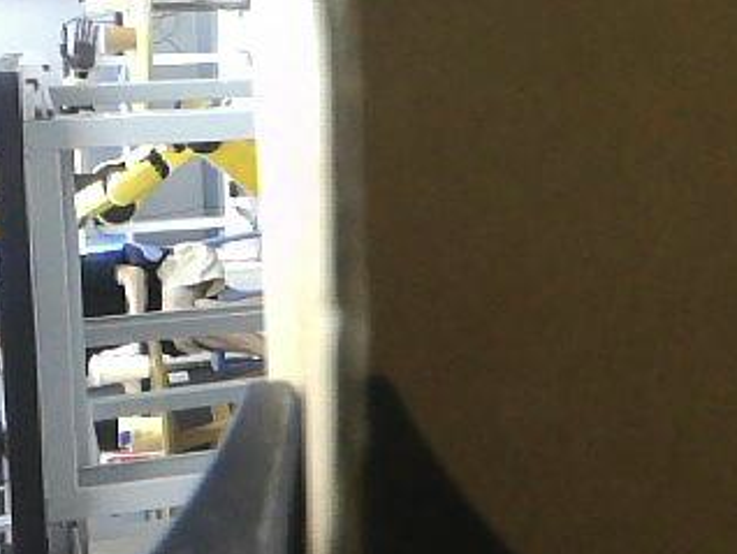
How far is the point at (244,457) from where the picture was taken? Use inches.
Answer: 3.9 inches
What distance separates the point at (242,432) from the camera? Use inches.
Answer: 4.1 inches
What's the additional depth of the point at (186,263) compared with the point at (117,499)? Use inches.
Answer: 84.6 inches
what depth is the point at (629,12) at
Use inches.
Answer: 4.0 inches
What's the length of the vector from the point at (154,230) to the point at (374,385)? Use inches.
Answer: 171.0 inches
